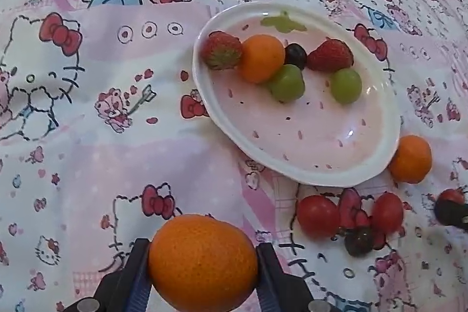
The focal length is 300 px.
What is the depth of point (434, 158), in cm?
24.2
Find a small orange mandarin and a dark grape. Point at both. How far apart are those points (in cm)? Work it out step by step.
Small orange mandarin: at (201, 260), depth: about 9.5 cm
Dark grape: at (294, 52), depth: about 26.0 cm
Offset across the image: about 16.7 cm
Depth offset = 26.0 - 9.5 = 16.5 cm
Total distance = sqrt(offset across the image^2 + depth offset^2) = sqrt(16.7^2 + 16.5^2) = 23.5 cm
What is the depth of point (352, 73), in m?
0.248
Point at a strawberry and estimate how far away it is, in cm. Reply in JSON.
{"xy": [332, 56], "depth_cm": 25.5}
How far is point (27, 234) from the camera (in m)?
0.167
